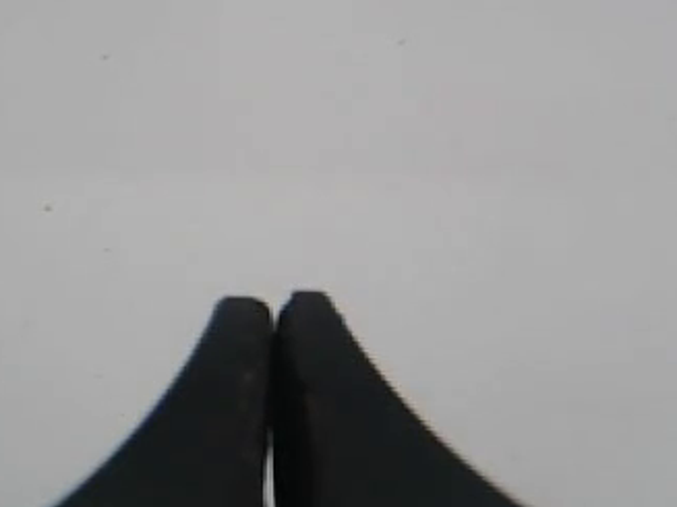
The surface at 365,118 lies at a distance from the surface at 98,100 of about 13 centimeters.
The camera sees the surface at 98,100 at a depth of 50 centimeters.
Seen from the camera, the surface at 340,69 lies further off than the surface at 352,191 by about 8 centimeters.
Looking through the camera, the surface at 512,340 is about 38 centimeters away.
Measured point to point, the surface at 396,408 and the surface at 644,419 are 28 centimeters apart.
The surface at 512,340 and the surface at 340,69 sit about 21 centimeters from each other.
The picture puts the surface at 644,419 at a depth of 36 centimeters.
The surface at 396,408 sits 9 centimeters from the camera.
